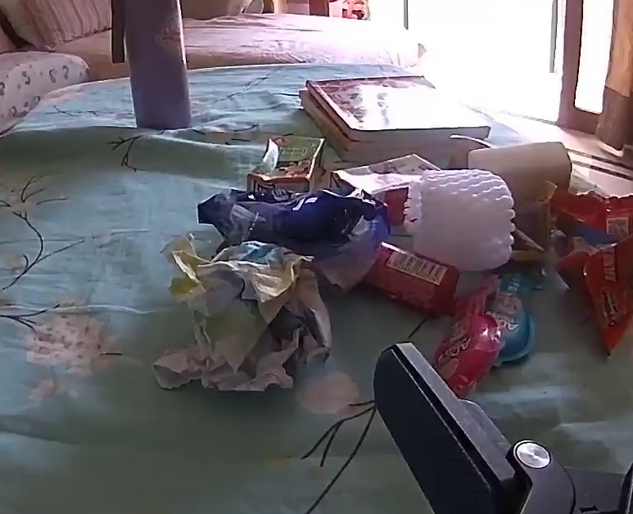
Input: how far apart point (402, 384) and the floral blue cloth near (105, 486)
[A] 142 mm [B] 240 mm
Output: A
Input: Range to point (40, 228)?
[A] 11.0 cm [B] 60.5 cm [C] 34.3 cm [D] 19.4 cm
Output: C
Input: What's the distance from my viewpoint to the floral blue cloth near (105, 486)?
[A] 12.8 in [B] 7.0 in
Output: B
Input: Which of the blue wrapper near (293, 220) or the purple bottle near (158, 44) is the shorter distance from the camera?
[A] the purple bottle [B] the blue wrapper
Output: B
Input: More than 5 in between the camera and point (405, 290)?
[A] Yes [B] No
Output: A
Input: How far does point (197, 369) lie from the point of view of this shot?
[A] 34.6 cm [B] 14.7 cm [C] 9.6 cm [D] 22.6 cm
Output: D
